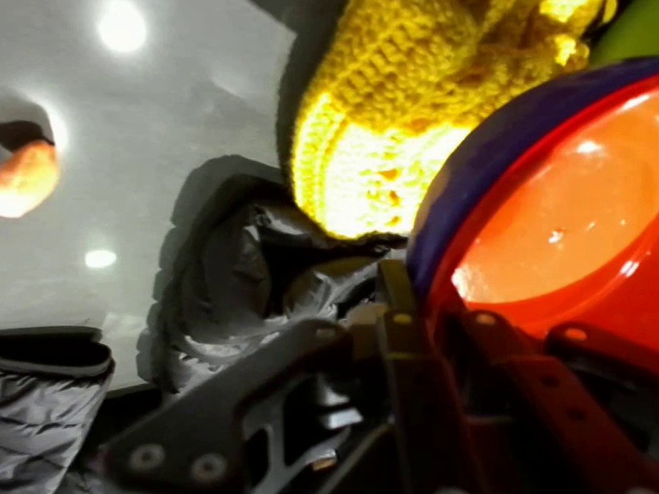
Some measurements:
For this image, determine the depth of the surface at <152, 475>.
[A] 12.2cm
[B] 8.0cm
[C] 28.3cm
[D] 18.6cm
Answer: [B] 8.0cm
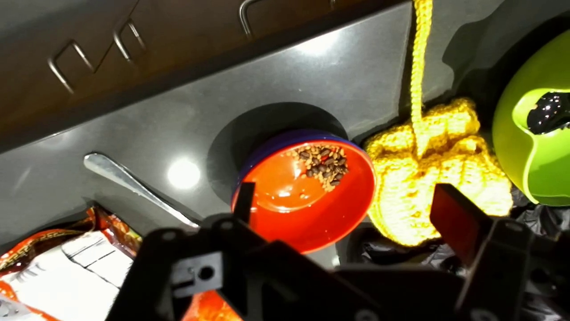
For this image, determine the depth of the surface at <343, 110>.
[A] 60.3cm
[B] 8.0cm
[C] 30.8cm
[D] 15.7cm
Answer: [C] 30.8cm
